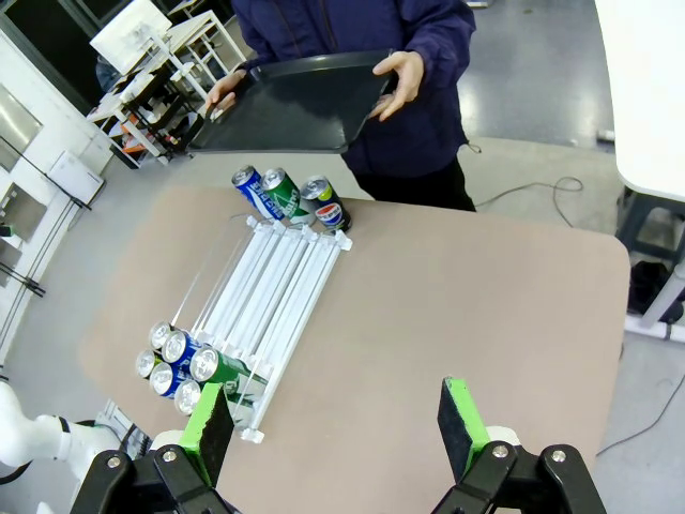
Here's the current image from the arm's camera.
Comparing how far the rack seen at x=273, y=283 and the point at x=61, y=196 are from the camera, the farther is the point at x=61, y=196.
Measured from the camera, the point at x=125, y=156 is 305.2 centimeters away.
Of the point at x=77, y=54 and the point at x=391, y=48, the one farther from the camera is the point at x=77, y=54.
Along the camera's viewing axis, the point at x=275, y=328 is 66.0 centimeters out.
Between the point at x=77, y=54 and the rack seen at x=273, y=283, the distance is 445.2 centimeters.
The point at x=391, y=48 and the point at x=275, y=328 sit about 52.1 centimeters from each other.
